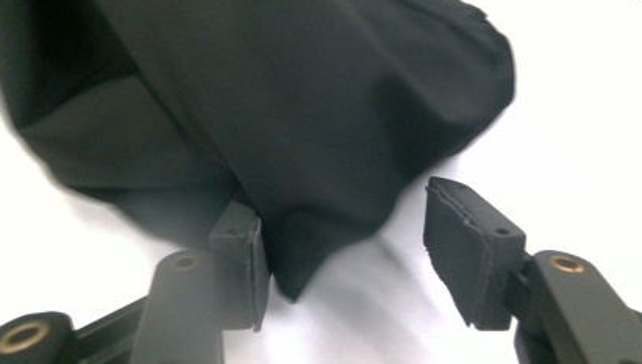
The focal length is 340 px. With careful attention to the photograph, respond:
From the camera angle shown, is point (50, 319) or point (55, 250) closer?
point (50, 319)

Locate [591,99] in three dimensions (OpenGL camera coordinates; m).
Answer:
(0.152, 0.046, -0.188)

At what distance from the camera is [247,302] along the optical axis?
0.237ft

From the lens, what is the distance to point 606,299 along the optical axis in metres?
0.056

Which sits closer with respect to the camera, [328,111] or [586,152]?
[328,111]

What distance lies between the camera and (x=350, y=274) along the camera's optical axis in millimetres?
123

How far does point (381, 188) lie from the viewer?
0.300 ft

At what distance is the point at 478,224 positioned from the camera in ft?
0.239

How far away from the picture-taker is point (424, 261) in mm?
128

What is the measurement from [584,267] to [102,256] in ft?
0.458

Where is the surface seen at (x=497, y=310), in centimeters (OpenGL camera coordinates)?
(3.7, -2.7, -7.2)

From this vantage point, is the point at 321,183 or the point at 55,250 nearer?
the point at 321,183

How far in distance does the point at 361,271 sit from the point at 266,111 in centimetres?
7.3

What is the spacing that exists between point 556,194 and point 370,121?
0.115 metres

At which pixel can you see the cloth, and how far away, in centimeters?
(303, 96), 7.8 centimeters

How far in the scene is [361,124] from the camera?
0.084 meters

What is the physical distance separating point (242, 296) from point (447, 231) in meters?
0.051

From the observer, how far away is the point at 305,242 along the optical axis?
0.285 ft
